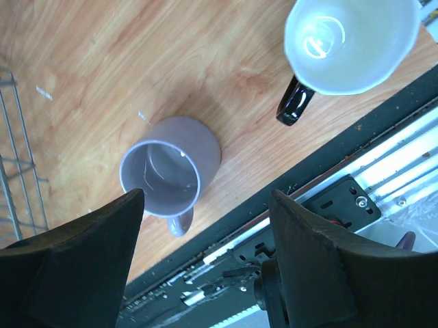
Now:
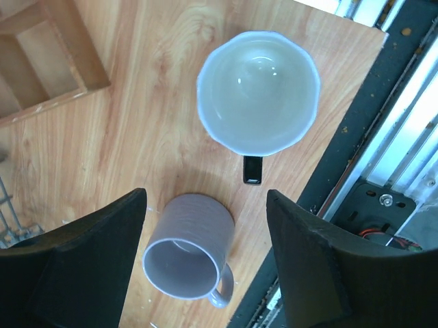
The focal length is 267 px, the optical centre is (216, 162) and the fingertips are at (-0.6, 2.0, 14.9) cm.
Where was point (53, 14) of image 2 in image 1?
out of view
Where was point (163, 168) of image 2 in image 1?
[179, 81]
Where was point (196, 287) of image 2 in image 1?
[161, 207]
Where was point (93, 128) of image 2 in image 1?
[128, 2]
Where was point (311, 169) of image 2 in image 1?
[314, 148]
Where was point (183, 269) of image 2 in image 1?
[151, 188]
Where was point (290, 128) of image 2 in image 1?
[360, 78]
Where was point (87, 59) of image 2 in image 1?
out of view
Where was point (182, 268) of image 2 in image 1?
[151, 187]
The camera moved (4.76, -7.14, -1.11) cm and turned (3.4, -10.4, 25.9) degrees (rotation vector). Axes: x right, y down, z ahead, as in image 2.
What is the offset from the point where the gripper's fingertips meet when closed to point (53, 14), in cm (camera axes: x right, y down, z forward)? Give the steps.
Same point in image 1: out of view, so can't triangulate
Depth ~ 24.9 cm
Right of the camera ~ -15.4 cm
Down from the camera ~ -14.0 cm
Offset = (right, down, depth) - fingertips = (-15.4, -14.0, 24.9) - (-0.6, 2.0, 14.9) = (-14.8, -16.0, 10.0) cm
Between the fingers? no
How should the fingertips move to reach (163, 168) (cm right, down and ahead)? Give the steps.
Same point in image 1: (179, 81)
Lens distortion: small
With the camera's turn undone = (179, 81) rotated by (-3.4, 10.4, -25.9) degrees = (199, 112)
Parallax in y = 112 - 168 = -56 px
Pixels from centre = 112 - 162 = -50 px
Depth = (focal length * move down - pixels from centre * move ahead) / parallax = (267 * (-7.14) - (-50) * (-1.11)) / (-56) = (-1906.38 - 55.5) / (-56) = -1961.88 / (-56) = 35.0 cm
Right of the camera = (x - centre x) * depth / focal length = (163 - 216) * 35.0 / 267 = -6.9 cm
Down from the camera = (y - centre y) * depth / focal length = (168 - 162) * 35.0 / 267 = 0.8 cm
Offset = (right, down, depth) - fingertips = (-6.9, 0.8, 35.0) - (-0.6, 2.0, 14.9) = (-6.3, -1.2, 20.1) cm
Between the fingers? no
